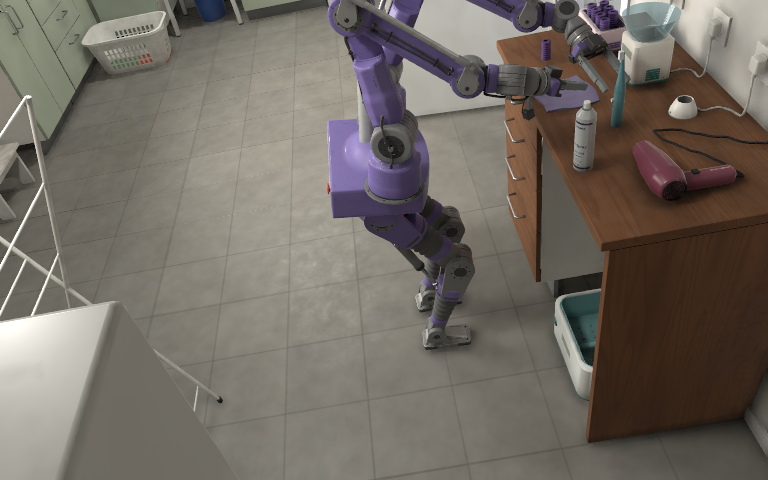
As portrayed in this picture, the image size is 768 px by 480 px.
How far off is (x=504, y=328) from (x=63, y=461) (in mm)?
2287

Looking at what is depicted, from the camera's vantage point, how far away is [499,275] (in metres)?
2.58

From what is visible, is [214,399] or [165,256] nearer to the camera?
[214,399]

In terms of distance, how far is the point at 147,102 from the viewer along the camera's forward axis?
13.800 ft

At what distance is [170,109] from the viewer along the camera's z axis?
4.08 meters

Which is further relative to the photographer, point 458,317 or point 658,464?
point 458,317

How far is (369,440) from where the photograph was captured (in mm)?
2125

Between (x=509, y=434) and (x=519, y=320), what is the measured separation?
47.9 cm

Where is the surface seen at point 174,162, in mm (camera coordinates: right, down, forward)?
(-1194, -442, 3604)

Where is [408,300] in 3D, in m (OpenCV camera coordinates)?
(0.099, 0.244, 2.555)

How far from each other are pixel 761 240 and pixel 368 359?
137.9cm

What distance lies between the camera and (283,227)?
3.02 metres

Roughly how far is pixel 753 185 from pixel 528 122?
0.72 meters

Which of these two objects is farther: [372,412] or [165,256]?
[165,256]

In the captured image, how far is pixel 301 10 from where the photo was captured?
493.8 centimetres

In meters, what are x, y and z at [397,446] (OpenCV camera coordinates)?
(0.045, 0.683, 2.092)

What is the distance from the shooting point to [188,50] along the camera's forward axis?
185.90 inches

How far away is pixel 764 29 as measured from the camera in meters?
1.53

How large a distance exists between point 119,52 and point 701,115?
13.207ft

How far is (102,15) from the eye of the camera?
4757mm

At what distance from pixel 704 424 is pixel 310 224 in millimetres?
1818

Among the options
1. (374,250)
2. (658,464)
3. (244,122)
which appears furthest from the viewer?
(244,122)

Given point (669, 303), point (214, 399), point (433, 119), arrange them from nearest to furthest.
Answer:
point (669, 303), point (214, 399), point (433, 119)
